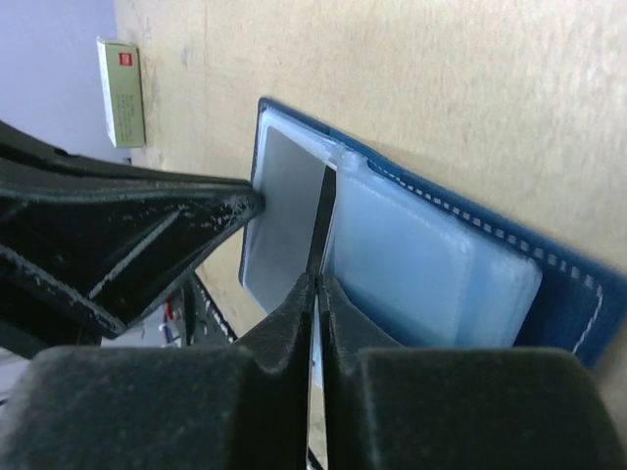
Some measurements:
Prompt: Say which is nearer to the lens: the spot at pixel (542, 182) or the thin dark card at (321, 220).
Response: The spot at pixel (542, 182).

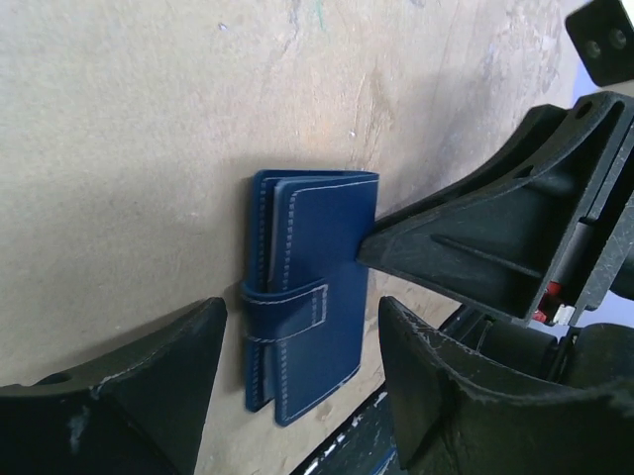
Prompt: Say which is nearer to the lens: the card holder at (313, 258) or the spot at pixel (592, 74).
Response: The card holder at (313, 258).

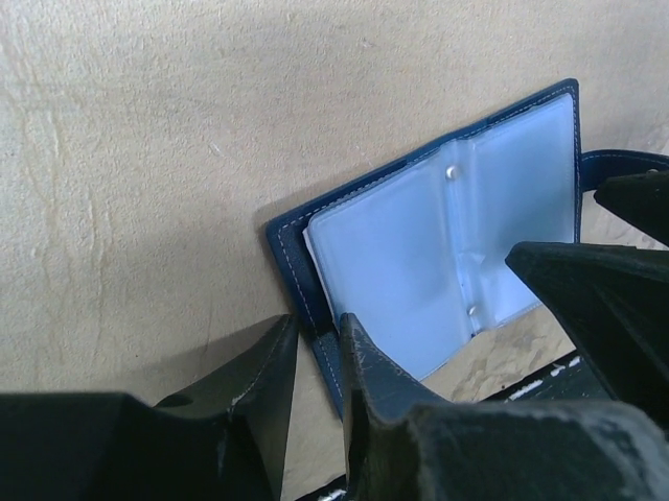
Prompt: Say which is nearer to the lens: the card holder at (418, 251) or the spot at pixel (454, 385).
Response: The card holder at (418, 251).

